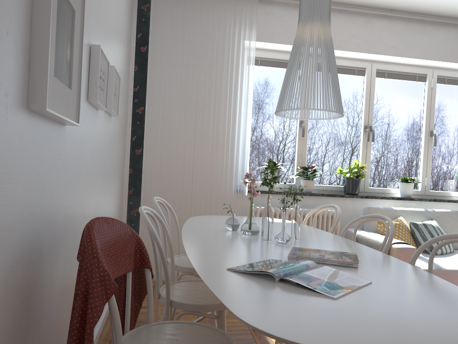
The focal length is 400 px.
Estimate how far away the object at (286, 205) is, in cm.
197.7
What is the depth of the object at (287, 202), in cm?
212.5
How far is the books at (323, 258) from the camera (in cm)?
163.5
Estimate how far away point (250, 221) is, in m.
2.136
